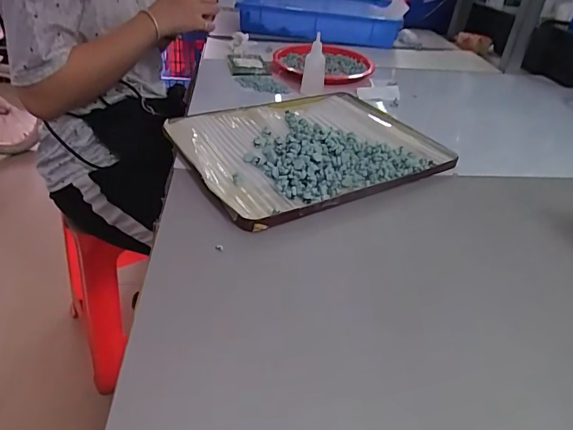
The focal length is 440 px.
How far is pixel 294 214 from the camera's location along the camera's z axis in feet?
1.408

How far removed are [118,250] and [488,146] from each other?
0.742 meters

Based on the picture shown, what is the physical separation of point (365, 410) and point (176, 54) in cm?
270.7

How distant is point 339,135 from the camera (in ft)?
1.828

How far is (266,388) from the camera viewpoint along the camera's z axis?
409mm

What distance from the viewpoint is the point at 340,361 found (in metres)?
0.407

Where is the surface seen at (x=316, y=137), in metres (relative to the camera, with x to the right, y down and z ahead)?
(0.037, -0.096, 0.543)

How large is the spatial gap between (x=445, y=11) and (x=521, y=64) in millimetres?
328

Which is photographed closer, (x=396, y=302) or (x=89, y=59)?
(x=396, y=302)

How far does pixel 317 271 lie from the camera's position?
42.2 centimetres

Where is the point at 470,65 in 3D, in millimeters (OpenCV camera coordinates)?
(377, -306, 908)

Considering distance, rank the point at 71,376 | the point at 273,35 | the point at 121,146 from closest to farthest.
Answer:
the point at 121,146, the point at 273,35, the point at 71,376

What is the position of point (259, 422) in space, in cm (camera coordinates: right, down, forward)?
(-2.4, 18.8, 40.1)

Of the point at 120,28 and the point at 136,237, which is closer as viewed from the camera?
the point at 120,28

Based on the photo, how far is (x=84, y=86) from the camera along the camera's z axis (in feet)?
2.353

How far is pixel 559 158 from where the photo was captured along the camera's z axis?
829mm

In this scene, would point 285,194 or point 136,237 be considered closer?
point 285,194

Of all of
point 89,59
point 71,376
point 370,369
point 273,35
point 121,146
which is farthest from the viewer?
point 71,376

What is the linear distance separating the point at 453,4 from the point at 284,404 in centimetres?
107.7

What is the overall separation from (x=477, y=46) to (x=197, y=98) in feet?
2.198

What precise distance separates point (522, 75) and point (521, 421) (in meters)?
0.720

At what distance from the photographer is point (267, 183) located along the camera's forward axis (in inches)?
18.47

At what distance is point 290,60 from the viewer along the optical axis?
82.7 cm
